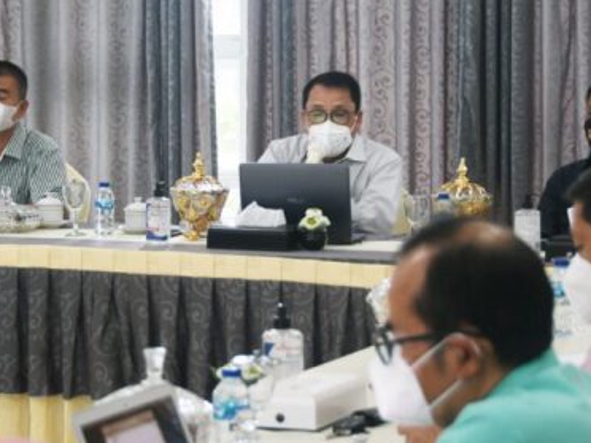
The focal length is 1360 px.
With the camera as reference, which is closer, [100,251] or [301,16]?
[100,251]

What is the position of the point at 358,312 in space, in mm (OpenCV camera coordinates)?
(177, 256, 3861)

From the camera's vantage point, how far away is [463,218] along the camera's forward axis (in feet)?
5.03

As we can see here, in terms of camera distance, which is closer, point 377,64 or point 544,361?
point 544,361

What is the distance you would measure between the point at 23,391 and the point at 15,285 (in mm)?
331

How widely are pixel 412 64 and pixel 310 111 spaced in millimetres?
1059

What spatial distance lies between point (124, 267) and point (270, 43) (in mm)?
1940

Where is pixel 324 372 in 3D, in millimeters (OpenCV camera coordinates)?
(55, 283, 2566)

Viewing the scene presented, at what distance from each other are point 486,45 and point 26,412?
96.8 inches

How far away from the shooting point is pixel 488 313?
147cm

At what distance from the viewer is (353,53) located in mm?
5764

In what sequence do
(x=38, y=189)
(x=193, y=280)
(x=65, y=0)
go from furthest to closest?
1. (x=65, y=0)
2. (x=38, y=189)
3. (x=193, y=280)

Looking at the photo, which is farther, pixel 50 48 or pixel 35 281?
pixel 50 48

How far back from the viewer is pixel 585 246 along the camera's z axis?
2.05 meters

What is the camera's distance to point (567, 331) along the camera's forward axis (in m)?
3.03

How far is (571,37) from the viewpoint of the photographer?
5.55 metres

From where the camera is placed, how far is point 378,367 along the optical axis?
1.68 metres

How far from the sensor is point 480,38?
5562 millimetres

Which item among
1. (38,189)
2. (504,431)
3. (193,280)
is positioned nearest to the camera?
(504,431)

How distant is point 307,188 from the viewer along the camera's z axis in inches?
168

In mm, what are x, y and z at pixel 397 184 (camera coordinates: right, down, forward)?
(360, -129, 4810)

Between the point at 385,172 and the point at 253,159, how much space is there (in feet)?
3.56

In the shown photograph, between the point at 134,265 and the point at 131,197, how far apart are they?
199 centimetres
